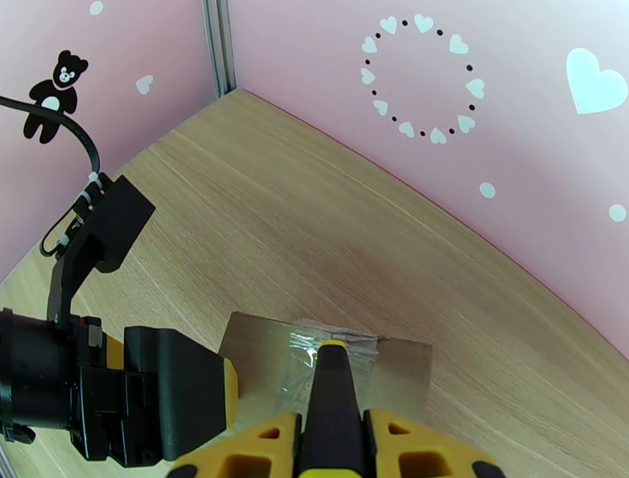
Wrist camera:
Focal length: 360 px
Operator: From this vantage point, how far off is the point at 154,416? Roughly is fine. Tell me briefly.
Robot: The range from the camera to the point at 154,416 is 13cm.
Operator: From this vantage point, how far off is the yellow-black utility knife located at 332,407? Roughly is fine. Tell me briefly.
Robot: The range from the camera to the yellow-black utility knife located at 332,407 is 8cm.
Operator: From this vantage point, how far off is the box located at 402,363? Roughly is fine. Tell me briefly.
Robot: The range from the camera to the box located at 402,363 is 20cm.
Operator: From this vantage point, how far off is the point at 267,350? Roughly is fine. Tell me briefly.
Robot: The range from the camera to the point at 267,350 is 20cm.
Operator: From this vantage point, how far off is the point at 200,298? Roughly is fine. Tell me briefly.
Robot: The range from the camera to the point at 200,298 is 40cm.
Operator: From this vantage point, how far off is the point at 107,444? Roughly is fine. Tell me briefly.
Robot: The range from the camera to the point at 107,444 is 11cm.
